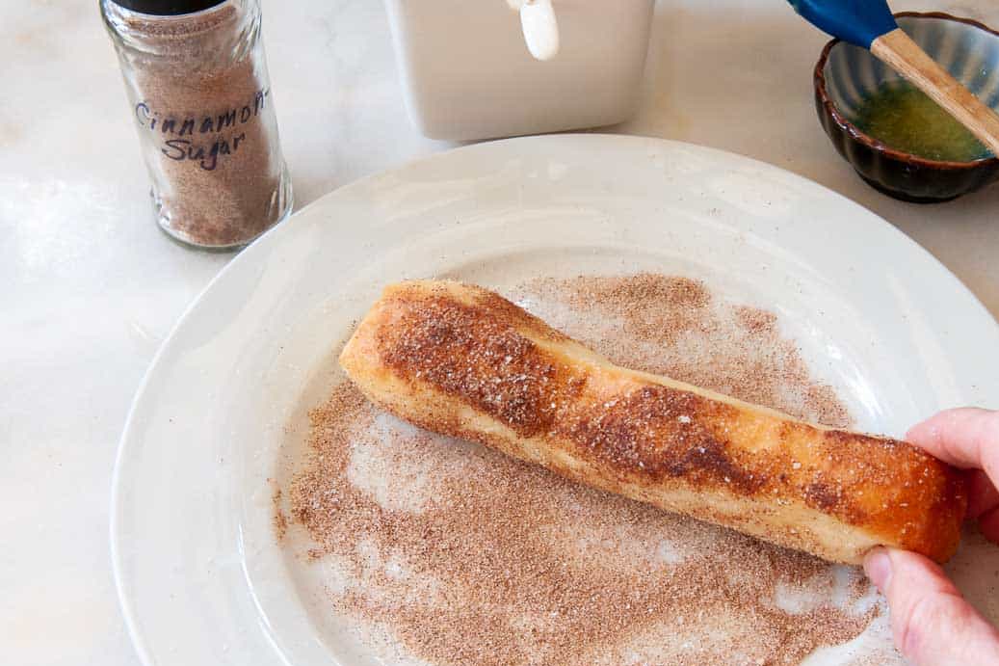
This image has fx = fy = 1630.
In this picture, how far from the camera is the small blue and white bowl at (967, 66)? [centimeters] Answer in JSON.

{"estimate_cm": 55.2}

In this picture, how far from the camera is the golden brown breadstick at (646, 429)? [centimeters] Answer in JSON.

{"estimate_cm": 43.4}

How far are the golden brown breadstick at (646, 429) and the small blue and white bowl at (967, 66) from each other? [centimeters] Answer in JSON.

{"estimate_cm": 20.3}

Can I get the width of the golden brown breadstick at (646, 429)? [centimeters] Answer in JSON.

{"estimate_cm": 3.2}

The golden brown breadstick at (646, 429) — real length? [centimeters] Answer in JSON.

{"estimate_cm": 16.9}

